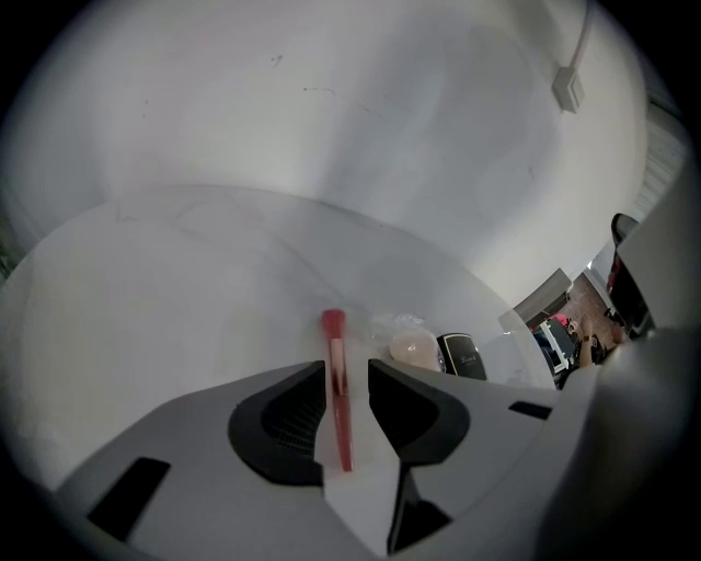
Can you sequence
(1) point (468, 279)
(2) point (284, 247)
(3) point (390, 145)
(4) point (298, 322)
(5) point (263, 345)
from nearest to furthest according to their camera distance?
(5) point (263, 345)
(4) point (298, 322)
(2) point (284, 247)
(3) point (390, 145)
(1) point (468, 279)

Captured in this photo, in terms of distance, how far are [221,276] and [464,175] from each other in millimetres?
446

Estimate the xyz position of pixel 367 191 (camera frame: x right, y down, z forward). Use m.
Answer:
(0.039, -0.172, 0.292)

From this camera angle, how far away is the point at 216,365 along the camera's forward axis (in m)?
0.089

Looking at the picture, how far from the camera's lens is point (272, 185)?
0.854 feet

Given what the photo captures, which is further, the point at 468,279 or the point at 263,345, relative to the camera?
the point at 468,279

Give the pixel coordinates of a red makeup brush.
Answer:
[337, 400]

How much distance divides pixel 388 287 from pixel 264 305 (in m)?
0.145

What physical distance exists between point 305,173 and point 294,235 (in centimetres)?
13.7

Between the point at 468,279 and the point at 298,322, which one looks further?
the point at 468,279

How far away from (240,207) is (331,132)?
0.185 metres

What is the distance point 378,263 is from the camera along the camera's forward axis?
0.235m

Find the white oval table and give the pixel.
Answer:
[164, 295]

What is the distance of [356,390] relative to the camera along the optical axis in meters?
0.114

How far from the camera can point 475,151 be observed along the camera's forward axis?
228mm

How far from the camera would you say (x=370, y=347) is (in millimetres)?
142

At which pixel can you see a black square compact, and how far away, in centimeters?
[463, 358], 14.4 centimeters

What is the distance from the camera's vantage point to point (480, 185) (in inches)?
11.13

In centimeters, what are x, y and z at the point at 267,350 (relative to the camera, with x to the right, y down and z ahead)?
(-5.9, 5.2, 11.1)

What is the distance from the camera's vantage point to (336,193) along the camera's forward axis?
289 mm
